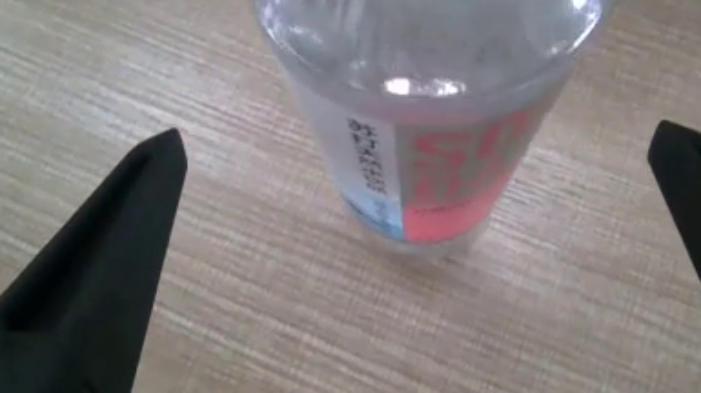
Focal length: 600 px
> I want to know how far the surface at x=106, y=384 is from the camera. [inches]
Close to 3.3 in.
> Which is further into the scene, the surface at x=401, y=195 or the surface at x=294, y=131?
My answer is the surface at x=294, y=131.
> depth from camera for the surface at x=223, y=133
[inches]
The depth is 9.8 in.
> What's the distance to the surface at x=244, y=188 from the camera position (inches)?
Its depth is about 9.5 in.
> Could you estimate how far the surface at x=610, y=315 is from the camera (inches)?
Maybe 8.7 in.
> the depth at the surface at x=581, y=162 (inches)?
Approximately 9.3 in.
